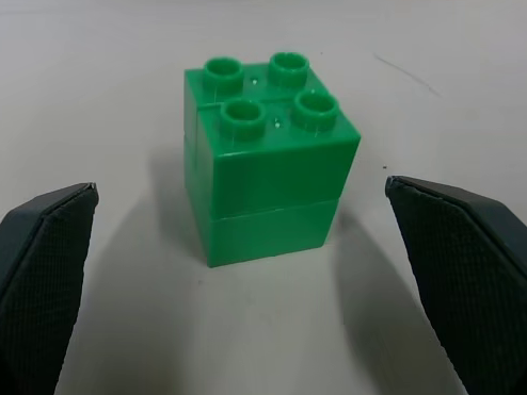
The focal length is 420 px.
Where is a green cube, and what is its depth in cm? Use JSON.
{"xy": [270, 157], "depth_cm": 8.7}
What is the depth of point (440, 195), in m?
0.082
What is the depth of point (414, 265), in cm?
8.9
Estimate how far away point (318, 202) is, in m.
0.098
